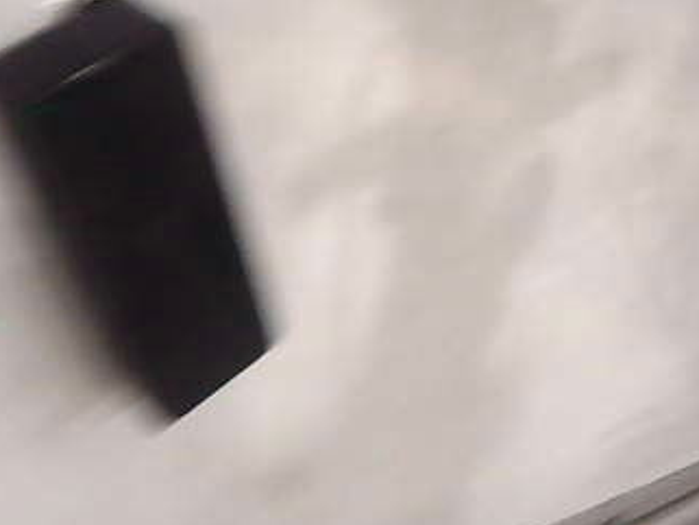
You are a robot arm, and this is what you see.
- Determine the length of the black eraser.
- 12.0 centimeters.
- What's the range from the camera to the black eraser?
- 25.4 centimeters.
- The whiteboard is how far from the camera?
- 44.3 centimeters.
